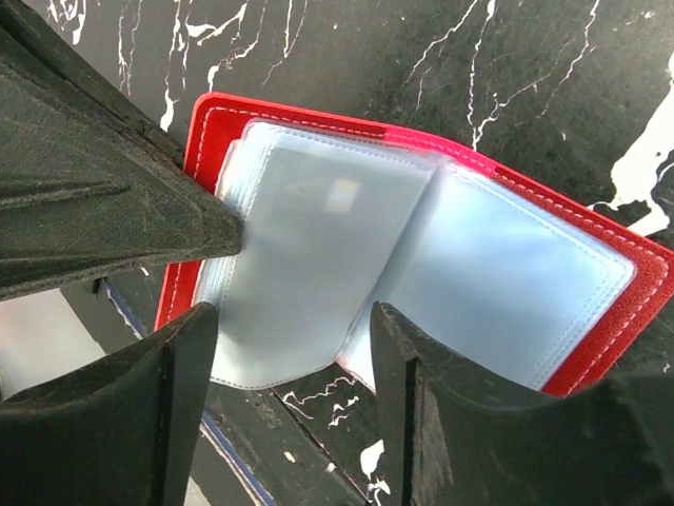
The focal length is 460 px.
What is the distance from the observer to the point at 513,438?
47 mm

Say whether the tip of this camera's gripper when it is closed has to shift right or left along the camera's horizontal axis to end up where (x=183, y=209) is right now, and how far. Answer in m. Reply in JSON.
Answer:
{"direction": "left", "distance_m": 0.025}

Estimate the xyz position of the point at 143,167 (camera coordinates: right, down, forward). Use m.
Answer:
(-0.048, -0.021, 0.110)

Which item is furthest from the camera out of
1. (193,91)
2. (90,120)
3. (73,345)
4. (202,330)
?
(73,345)

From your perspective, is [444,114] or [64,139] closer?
[64,139]

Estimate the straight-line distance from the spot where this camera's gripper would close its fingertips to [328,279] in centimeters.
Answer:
1.6

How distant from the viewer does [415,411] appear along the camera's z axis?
3.20 inches

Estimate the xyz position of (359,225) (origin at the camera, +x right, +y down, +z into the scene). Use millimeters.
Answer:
(7, -9, 144)

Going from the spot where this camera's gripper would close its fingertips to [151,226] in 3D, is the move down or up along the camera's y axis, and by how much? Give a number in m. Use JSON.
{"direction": "up", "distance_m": 0.026}

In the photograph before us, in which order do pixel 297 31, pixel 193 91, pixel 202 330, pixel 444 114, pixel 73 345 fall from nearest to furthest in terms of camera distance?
pixel 202 330
pixel 444 114
pixel 297 31
pixel 193 91
pixel 73 345

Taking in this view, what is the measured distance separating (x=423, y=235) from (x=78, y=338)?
348 mm

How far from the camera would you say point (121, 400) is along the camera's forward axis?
71 mm

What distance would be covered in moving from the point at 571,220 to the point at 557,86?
4.0 cm

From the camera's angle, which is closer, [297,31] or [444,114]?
[444,114]

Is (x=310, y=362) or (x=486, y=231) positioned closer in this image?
(x=486, y=231)

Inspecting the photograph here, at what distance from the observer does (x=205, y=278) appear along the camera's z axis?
0.138 metres

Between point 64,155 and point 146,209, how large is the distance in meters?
0.022

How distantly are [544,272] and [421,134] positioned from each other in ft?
0.178

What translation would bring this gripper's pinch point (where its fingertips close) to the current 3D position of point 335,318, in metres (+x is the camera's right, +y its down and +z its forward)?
(0.015, 0.005, 0.017)

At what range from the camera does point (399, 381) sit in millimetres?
95

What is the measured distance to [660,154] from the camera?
0.405ft

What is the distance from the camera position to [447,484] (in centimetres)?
6.4

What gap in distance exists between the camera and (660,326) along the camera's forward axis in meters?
0.131

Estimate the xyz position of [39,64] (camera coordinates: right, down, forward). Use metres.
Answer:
(-0.064, -0.040, 0.095)

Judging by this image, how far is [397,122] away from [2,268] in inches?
5.09

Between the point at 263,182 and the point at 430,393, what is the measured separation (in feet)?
0.239

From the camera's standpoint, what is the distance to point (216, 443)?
0.906 feet
